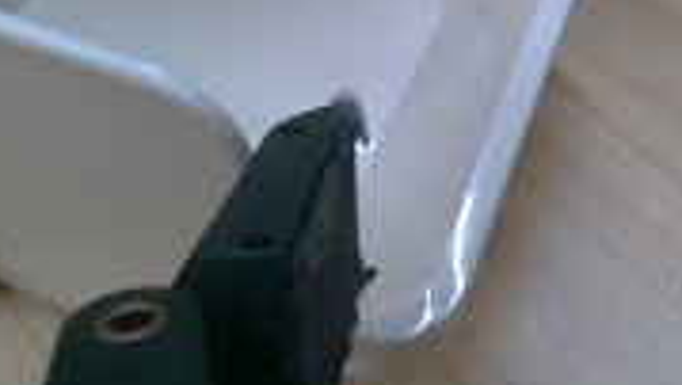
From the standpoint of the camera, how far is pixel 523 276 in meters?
0.19

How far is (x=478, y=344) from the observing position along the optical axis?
18.7 centimetres

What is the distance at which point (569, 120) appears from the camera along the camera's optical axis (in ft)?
0.70

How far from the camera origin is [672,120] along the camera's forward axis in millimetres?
212

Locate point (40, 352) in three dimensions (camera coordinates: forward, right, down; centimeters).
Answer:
(19.6, -6.4, 3.4)

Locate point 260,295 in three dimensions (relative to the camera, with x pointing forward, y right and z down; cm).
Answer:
(7.1, -0.6, 0.8)

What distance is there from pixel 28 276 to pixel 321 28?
0.10 meters

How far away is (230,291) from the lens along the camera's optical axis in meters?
0.07

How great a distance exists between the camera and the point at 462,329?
0.619 ft

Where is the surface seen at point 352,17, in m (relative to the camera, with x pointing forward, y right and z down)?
(0.236, 0.004, -0.050)

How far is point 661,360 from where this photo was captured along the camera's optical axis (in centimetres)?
18.1

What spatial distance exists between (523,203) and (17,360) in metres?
0.12

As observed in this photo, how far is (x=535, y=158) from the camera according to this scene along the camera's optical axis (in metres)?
0.21

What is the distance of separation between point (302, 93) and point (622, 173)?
87 mm

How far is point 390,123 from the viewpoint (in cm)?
21.7
